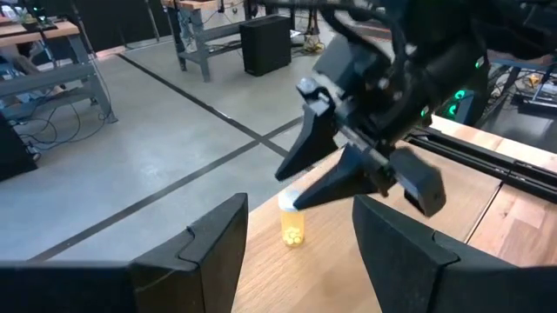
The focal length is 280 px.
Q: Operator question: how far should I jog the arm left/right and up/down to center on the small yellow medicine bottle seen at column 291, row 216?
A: 0 millimetres left, 92 millimetres down
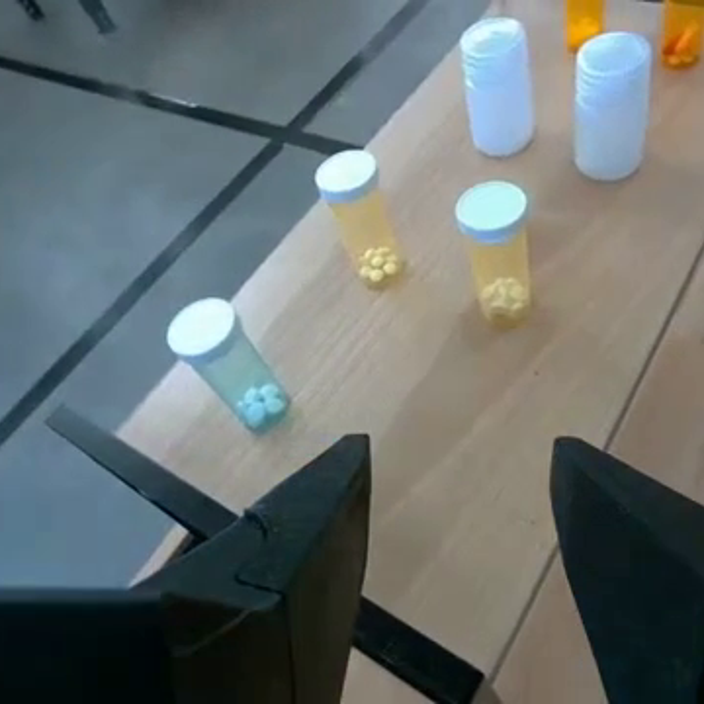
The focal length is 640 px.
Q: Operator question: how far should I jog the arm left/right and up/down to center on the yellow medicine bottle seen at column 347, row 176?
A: 39 millimetres left, 36 millimetres up
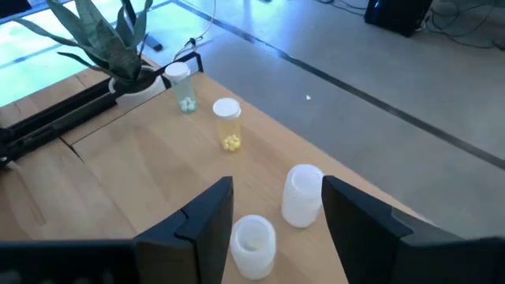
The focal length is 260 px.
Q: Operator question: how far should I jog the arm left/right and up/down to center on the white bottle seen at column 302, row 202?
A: 24 millimetres right, 59 millimetres down
